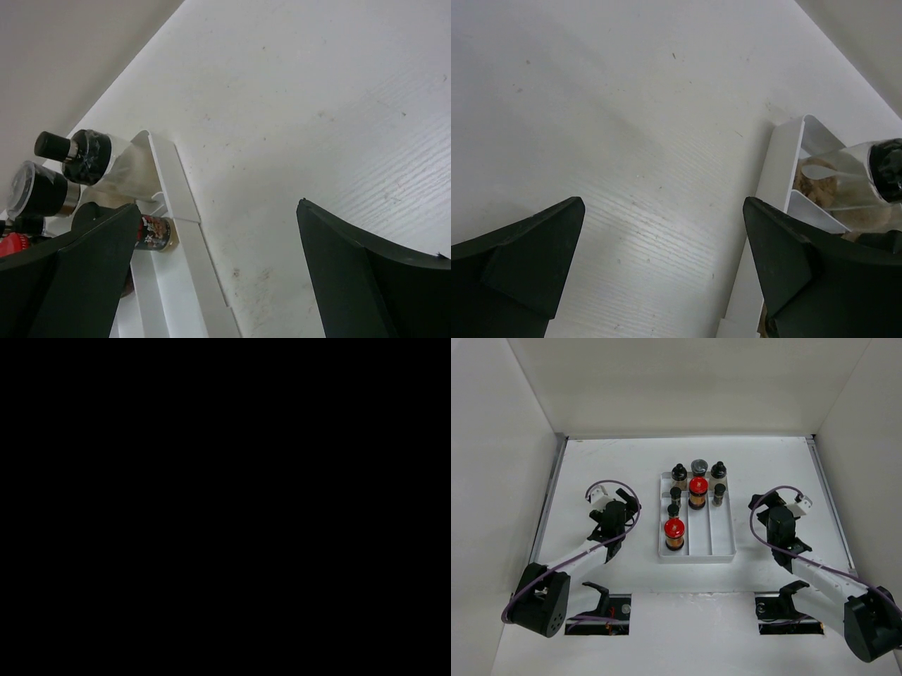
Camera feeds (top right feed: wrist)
<question>What's the depth of the tan shaker at pixel (x=856, y=173) in this frame?</question>
<answer>25.5 centimetres</answer>
<question>How far left/right must the TCP travel to sit in line with the tan shaker at pixel (x=856, y=173)?</question>
<answer>17.9 centimetres to the right</answer>
